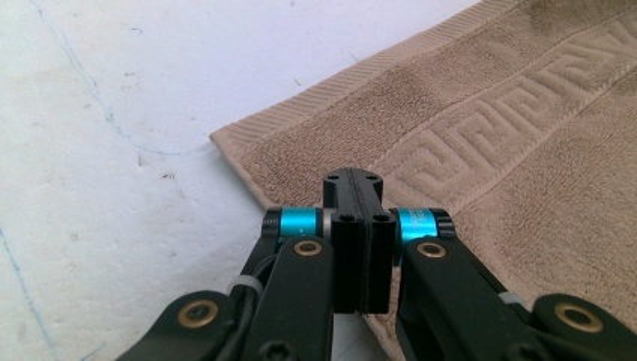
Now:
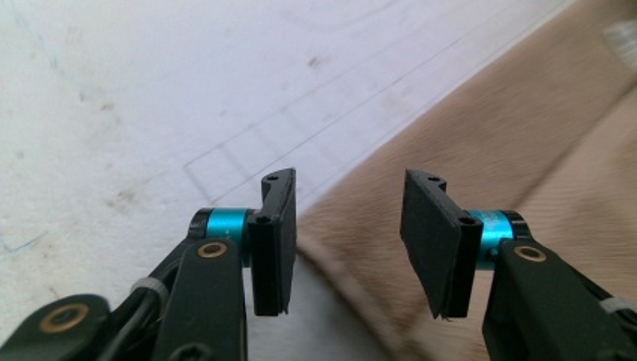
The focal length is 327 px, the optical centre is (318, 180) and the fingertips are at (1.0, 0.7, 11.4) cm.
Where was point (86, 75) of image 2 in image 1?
[144, 133]
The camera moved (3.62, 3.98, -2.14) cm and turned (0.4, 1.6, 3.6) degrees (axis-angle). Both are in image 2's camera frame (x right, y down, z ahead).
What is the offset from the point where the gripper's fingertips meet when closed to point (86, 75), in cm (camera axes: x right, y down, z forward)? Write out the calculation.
In image 1: (144, 133)
Lens distortion: small
Without the rotation = (144, 133) rotated by (-0.4, -1.6, -3.6) degrees = (130, 146)
Disparity in y = 146 − 75 = 71 px
Pixels from centre = 146 − 180 = -34 px
Depth = (focal length × move down − pixels from centre × move ahead) / disparity = (327 × 3.98 − (-34) × (-2.14)) / 71 = (1301.46 − 72.76) / 71 = 1228.7 / 71 = 17.3 cm
Right of the camera = (x − centre x) × depth / focal length = (86 − 318) × 17.3 / 327 = -12.3 cm
Down from the camera = (y − centre y) × depth / focal length = (75 − 180) × 17.3 / 327 = -5.6 cm
From the fingertips = (right, down, depth) − fingertips = (-12.3, -5.6, 17.3) − (1.0, 0.7, 11.4) = (-13.3, -6.3, 5.9) cm
Between the fingers? no
